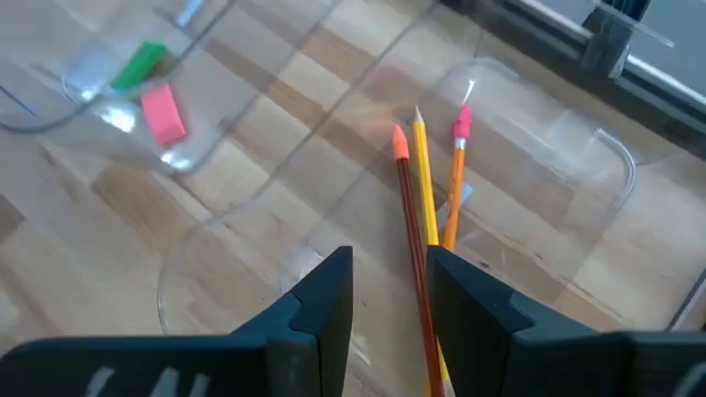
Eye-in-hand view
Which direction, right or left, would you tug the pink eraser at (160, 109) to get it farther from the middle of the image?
Left.

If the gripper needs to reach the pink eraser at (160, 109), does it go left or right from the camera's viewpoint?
Left.

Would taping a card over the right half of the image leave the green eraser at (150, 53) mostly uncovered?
Yes.

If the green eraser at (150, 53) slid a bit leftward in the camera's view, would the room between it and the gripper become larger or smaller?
Larger.

